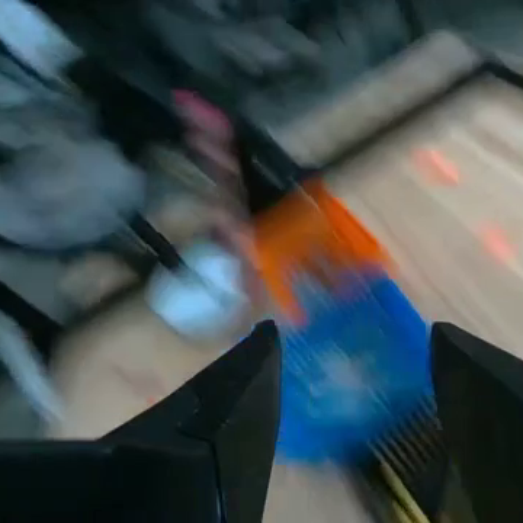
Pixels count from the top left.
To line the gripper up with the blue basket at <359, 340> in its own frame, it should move 26 mm right and 161 mm down.
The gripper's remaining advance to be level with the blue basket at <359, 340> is 278 mm.
